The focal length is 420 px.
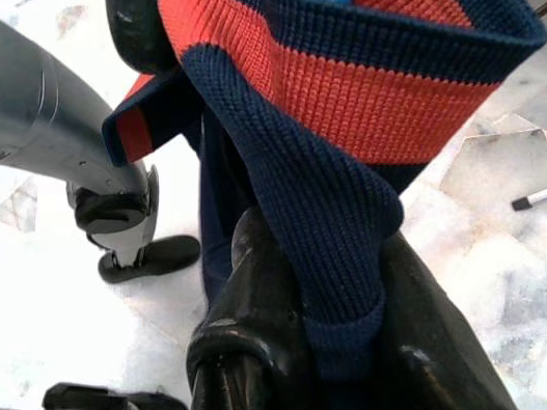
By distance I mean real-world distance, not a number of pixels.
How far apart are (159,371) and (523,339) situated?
2.290ft

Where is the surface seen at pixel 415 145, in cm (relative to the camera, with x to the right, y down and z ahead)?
(2.2, -0.9, 6.5)

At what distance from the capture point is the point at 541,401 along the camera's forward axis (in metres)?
0.776

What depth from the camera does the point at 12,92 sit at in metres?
0.263

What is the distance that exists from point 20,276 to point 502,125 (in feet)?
3.665

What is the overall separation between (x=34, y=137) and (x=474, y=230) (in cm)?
86.1

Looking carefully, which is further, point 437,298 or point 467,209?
point 467,209

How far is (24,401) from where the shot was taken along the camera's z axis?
71.0cm

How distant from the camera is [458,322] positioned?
0.201ft

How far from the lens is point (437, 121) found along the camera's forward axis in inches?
2.54

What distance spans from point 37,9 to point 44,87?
99.9 centimetres

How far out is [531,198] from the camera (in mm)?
898

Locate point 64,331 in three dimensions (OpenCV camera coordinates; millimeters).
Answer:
(-381, 231, 757)

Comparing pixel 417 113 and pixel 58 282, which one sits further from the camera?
pixel 58 282

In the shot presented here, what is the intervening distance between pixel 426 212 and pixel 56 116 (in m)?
0.786

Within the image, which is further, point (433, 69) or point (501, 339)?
point (501, 339)

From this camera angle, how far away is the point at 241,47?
61mm

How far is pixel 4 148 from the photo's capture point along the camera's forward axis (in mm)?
287

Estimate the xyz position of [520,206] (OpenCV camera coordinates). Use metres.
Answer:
(0.542, 0.002, 0.917)

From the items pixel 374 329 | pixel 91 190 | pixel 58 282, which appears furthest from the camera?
pixel 58 282

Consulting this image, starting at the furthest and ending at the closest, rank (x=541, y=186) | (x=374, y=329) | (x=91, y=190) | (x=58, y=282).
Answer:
(x=541, y=186), (x=58, y=282), (x=91, y=190), (x=374, y=329)

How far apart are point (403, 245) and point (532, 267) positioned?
0.966m

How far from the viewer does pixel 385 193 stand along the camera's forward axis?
0.058m
